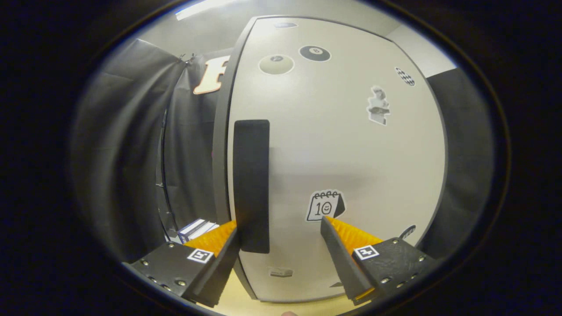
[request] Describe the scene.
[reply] A two-fingered gripper with orange pads is in front of a large white door with a long dark handle. Several stickers or magnets are scattered across the door. Dark sheeting hangs on the left, and there is a light overhead.
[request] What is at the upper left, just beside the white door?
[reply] It is a pale letter F in front of dark sheeting.
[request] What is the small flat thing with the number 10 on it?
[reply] a calendar sticker or magnet
[request] What is the distance between pixel (357,253) and the white cabinet door located at (342,145), measured point to point?
[reply] 11.4 cm
[request] Along the viewing direction, how far away is the white cabinet door located at (342,145)?
[reply] 13.8 cm
[request] Pixel (257,173) and pixel (181,140): how much farther off is the second one?
[reply] 41.8 cm
